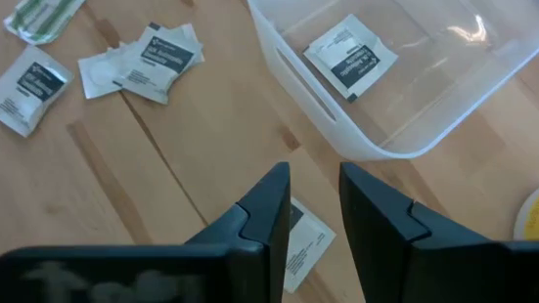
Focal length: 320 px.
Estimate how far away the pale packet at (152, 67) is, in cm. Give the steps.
Physical size: about 5.4 cm
Edge pixels: (136, 93), (174, 36)
Size in pixels = sqrt((174 - 136)^2 + (93 - 36)^2) = 69 px
Depth = focal length * physical size / size in pixels = 320 * 5.4 / 69 = 25.0 cm
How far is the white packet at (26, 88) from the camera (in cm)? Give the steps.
Physical size: about 5.6 cm
Edge pixels: (1, 121), (50, 57)
Size in pixels = sqrt((50 - 1)^2 + (121 - 57)^2) = 81 px
Depth = focal length * physical size / size in pixels = 320 * 5.6 / 81 = 22.1 cm
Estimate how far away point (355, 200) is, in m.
0.088
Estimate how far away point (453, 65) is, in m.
0.264
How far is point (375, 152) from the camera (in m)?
0.167
